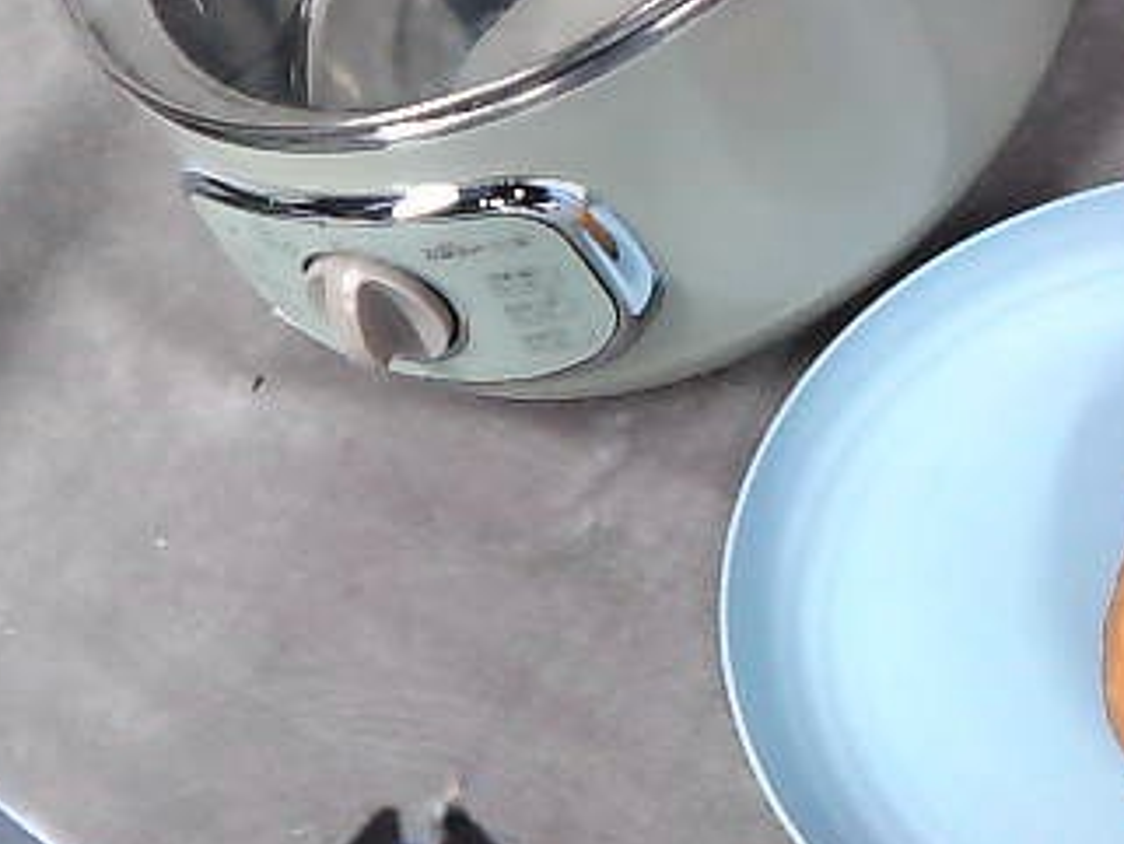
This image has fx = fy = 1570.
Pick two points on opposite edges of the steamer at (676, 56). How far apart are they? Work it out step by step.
Physical span: about 23.8 cm
Edges: (92, 56), (1052, 56)
Span in pixels = 1052 - 92 = 960 px
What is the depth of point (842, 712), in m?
0.376
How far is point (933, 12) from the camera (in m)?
0.346
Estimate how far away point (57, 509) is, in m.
0.530
